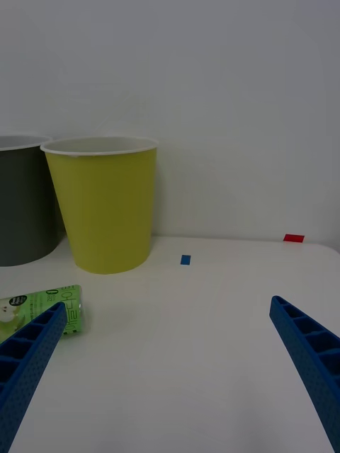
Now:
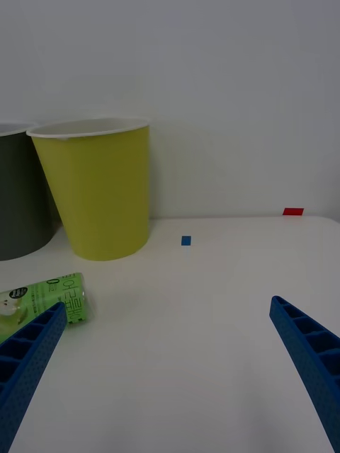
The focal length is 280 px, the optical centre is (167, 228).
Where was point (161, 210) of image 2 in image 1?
[164, 228]
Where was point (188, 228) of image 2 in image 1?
[188, 246]
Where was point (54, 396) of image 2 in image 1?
[43, 405]
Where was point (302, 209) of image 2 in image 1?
[302, 237]
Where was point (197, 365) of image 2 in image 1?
[185, 386]
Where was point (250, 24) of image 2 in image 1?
[259, 59]
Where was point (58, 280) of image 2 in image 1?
[57, 291]
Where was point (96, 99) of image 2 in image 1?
[109, 118]
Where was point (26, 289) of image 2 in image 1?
[26, 297]
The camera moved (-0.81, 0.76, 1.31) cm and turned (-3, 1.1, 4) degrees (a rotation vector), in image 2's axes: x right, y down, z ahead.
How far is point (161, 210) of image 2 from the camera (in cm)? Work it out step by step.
Match in image 1: (164, 228)
Lens distortion: small
With the camera's turn undone = (164, 228) rotated by (3, -1.1, -4) degrees = (158, 214)
Disparity in y = 214 - 210 = 4 px, too small to triangulate
Depth by eye ≈ 65.3 cm
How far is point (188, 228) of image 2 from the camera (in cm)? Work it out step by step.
Match in image 1: (188, 246)
Lens distortion: small
With the camera's turn undone = (188, 246) rotated by (3, -1.1, -4) degrees = (183, 230)
Disparity in x = 183 - 188 = -5 px, too small to triangulate
Depth by eye ≈ 61.2 cm
